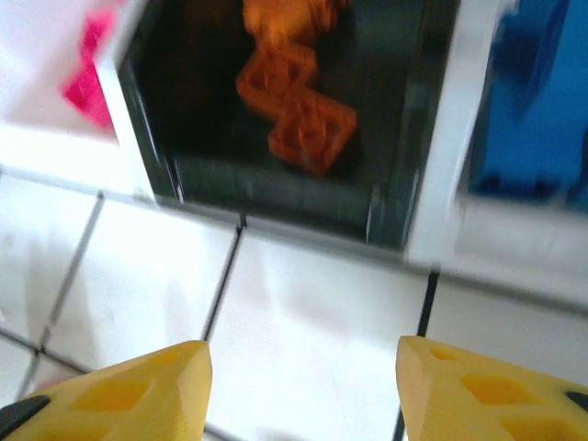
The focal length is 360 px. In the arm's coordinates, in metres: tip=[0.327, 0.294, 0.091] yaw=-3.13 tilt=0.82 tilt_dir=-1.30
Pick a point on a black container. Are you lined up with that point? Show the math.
Black container: at (276, 185)
Spot straight below the gripper: (346, 352)
Gap right in the image ≈ -0.019 m
Gap up in the image ≈ 0.066 m
Image right, in the arm's axes = (cos(yaw), sin(yaw)) = (cos(-3.13), sin(-3.13)) = (-1.000, -0.012)
Image up, in the arm's axes = (-sin(yaw), cos(yaw)) = (0.012, -1.000)
Move = gap right × image right + gap up × image up = -0.019 × (-1.000, -0.012) + 0.066 × (0.012, -1.000) = (0.020, -0.066) m
Target = tip + move = (0.327, 0.294) + (0.020, -0.066) = (0.347, 0.228) m
Length of the move = √(0.020² + (-0.066)²) = 0.069 m
Lined up (within 0.02 m)? 0.069 ≥ 0.02, so no
